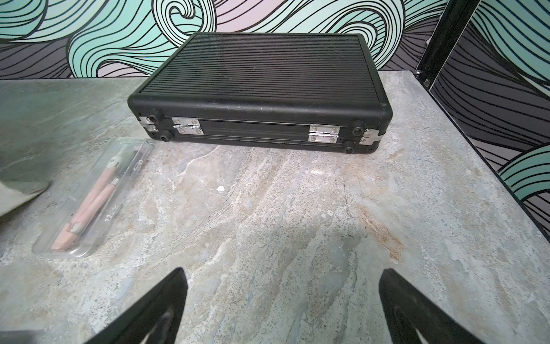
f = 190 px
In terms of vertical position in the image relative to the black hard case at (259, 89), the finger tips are further down.
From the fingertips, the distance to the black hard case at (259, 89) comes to 8 in.
